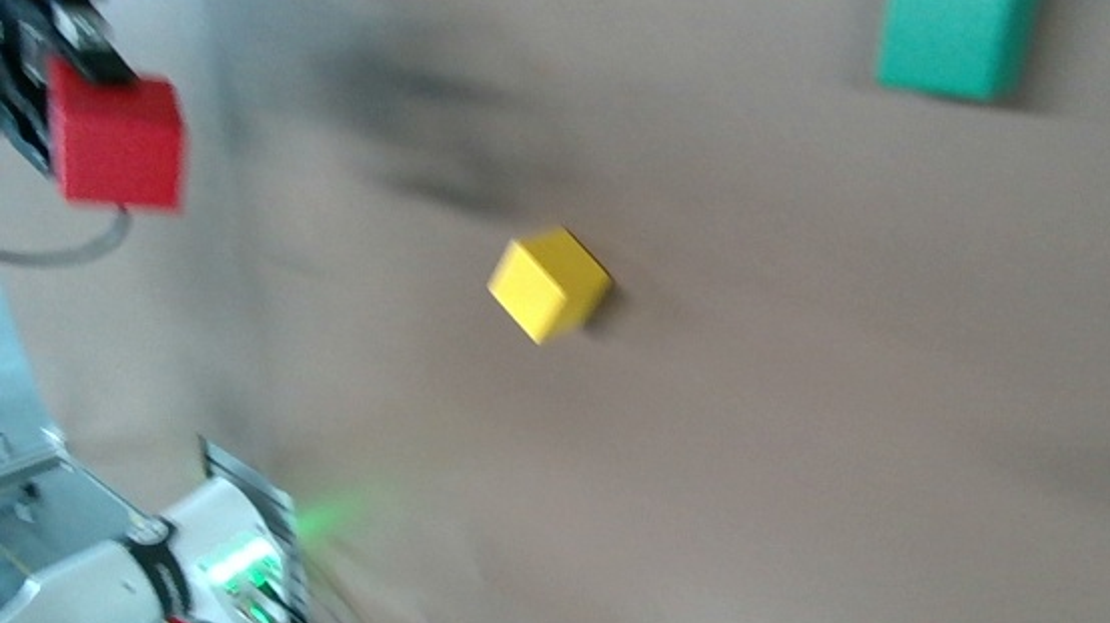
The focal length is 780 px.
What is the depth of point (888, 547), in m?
0.483
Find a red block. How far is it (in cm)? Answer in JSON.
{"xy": [117, 139], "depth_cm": 39.9}
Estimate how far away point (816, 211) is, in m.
0.431
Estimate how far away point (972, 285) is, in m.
0.398
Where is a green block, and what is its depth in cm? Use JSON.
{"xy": [958, 15], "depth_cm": 31.6}
